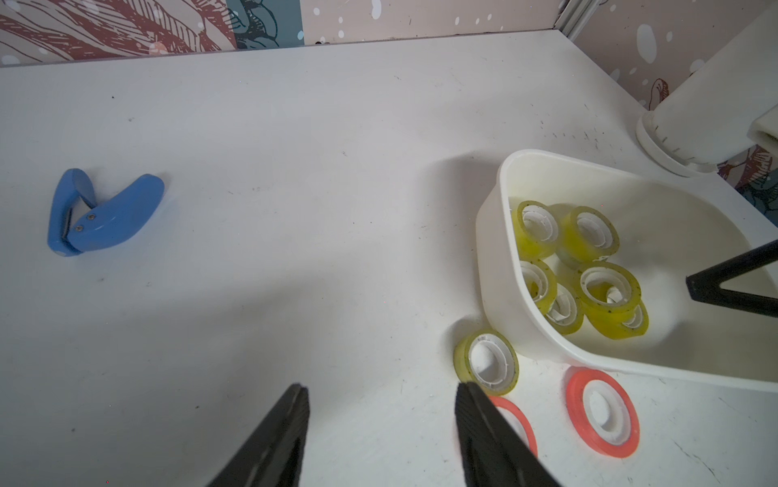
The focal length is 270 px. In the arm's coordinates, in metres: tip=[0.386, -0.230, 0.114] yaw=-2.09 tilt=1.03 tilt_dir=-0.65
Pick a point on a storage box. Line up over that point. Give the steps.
Storage box: pixel (497, 270)
Spot straight below the gripper: (350, 403)
Error right in the image ≈ 0.098 m
Error up in the image ≈ 0.079 m
Image right, in the arm's axes = (cos(yaw), sin(yaw)) = (cos(-2.09), sin(-2.09)) = (-0.496, -0.868)
Image up, in the arm's axes = (-sin(yaw), cos(yaw)) = (0.868, -0.496)
Move = error right × image right + error up × image up = 0.098 × (-0.496, -0.868) + 0.079 × (0.868, -0.496) = (0.020, -0.124) m
Target = tip + move = (0.386, -0.230) + (0.020, -0.124) = (0.406, -0.354) m
Length of the move = √(0.020² + (-0.124)²) = 0.126 m
Already lined up (within 0.02 m)? 0.126 ≥ 0.02, so no
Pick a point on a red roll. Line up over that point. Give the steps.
Red roll: pixel (526, 426)
Spot straight below the gripper: (350, 403)
Error right in the image ≈ 0.121 m
Error up in the image ≈ -0.013 m
Image right, in the arm's axes = (cos(yaw), sin(yaw)) = (cos(-2.09), sin(-2.09)) = (-0.496, -0.868)
Image up, in the arm's axes = (-sin(yaw), cos(yaw)) = (0.868, -0.496)
Move = error right × image right + error up × image up = 0.121 × (-0.496, -0.868) + (-0.013) × (0.868, -0.496) = (-0.071, -0.099) m
Target = tip + move = (0.386, -0.230) + (-0.071, -0.099) = (0.315, -0.329) m
Length of the move = √((-0.071)² + (-0.099)²) = 0.122 m
Already lined up (within 0.02 m)? 0.122 ≥ 0.02, so no
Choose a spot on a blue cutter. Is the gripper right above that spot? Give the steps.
Blue cutter: pixel (101, 211)
Spot straight below the gripper: (350, 403)
Error right in the image ≈ -0.175 m
Error up in the image ≈ 0.102 m
Image right, in the arm's axes = (cos(yaw), sin(yaw)) = (cos(-2.09), sin(-2.09)) = (-0.496, -0.868)
Image up, in the arm's axes = (-sin(yaw), cos(yaw)) = (0.868, -0.496)
Move = error right × image right + error up × image up = -0.175 × (-0.496, -0.868) + 0.102 × (0.868, -0.496) = (0.175, 0.101) m
Target = tip + move = (0.386, -0.230) + (0.175, 0.101) = (0.561, -0.129) m
Length of the move = √(0.175² + 0.101²) = 0.202 m
Lined up (within 0.02 m)? 0.202 ≥ 0.02, so no
